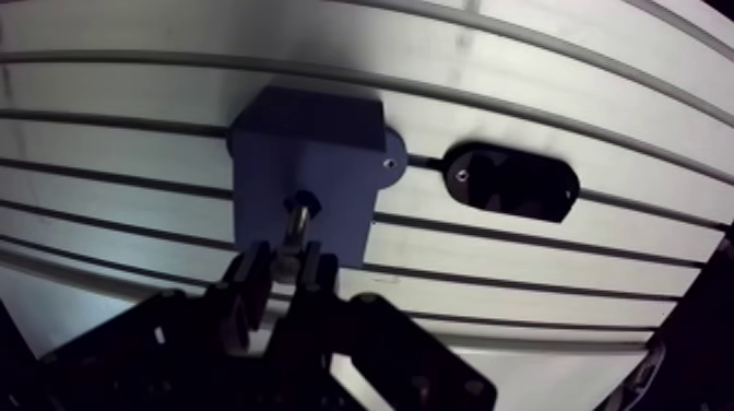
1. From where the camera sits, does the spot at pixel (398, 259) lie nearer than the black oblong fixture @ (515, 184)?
no
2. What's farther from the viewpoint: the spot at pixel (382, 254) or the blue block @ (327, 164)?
the spot at pixel (382, 254)
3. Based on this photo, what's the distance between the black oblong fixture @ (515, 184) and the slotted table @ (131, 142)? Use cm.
27.4 cm
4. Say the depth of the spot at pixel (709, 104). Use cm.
24.2 cm
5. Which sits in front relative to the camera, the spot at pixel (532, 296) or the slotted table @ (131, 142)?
the slotted table @ (131, 142)
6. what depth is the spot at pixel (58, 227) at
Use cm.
32.1 cm
